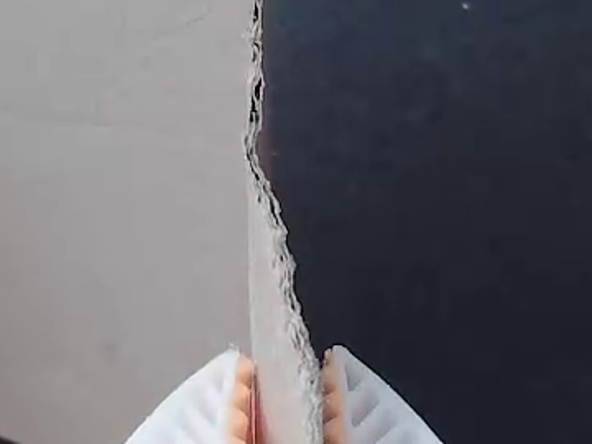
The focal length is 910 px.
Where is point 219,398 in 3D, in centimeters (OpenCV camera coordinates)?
(-1.3, 3.0, 15.0)

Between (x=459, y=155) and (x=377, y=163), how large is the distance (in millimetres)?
26

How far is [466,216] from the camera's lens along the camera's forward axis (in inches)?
10.57

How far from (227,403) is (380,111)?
0.497ft

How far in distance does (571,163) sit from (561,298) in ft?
0.131

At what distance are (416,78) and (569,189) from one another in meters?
0.059

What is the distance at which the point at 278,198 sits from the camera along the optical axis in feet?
0.949

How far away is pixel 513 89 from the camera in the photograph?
0.267 metres

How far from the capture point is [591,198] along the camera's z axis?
25.6cm

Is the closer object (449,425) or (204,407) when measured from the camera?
(204,407)

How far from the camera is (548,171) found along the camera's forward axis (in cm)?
26.1

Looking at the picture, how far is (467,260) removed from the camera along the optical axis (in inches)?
10.52

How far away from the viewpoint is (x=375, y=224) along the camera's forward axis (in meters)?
0.277

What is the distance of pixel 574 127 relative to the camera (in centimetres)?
25.9

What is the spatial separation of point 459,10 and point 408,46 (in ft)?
0.066

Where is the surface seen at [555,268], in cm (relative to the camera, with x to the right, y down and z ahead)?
(7.6, 1.4, 25.8)

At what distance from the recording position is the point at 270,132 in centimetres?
29.1

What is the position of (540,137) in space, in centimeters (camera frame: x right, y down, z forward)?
(7.3, -2.5, 26.3)

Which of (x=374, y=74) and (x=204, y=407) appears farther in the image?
(x=374, y=74)

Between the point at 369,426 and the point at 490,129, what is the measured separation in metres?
0.148
